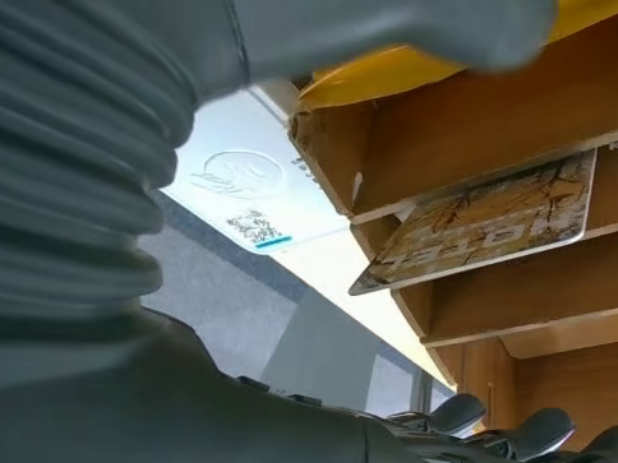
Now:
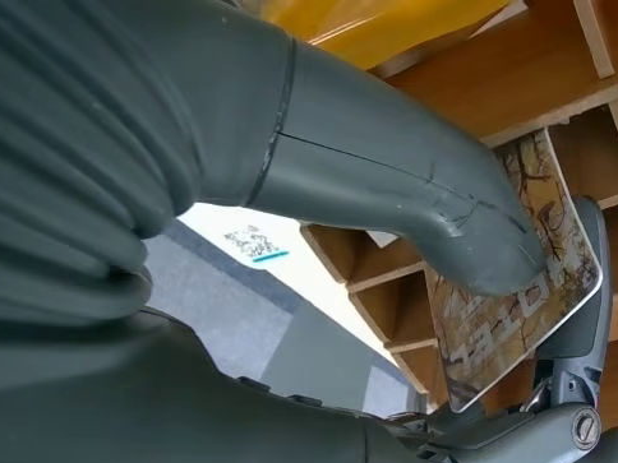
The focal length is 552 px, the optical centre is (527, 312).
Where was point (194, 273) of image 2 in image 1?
[197, 255]
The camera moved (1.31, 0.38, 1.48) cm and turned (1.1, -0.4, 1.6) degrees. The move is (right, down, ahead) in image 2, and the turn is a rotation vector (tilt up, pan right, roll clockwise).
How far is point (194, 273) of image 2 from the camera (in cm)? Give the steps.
In image 1: (197, 255)
Lens distortion: small
Without the rotation = (197, 255) rotated by (-1.1, 0.4, -1.6) degrees = (201, 275)
Shift in x = 201 - 194 = 7 px, too small to triangulate
Estimated depth ≈ 171.2 cm
